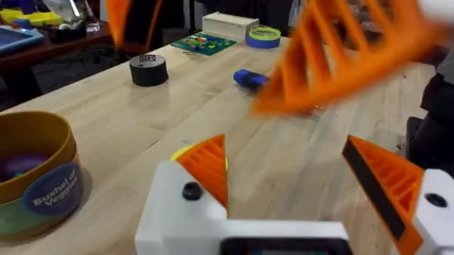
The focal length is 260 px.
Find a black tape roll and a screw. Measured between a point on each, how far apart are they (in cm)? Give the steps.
Black tape roll: pixel (147, 64), depth ≈ 61.0 cm
Screw: pixel (193, 191), depth ≈ 10.7 cm
Offset across the image ≈ 24.8 cm
Depth offset = 61.0 - 10.7 = 50.3 cm
Straight-line distance = √(offset across the image² + depth offset²) = √(24.8² + 50.3²) = 56.1 cm
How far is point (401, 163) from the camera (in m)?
0.140
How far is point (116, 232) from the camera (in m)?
0.309
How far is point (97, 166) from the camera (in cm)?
39.7
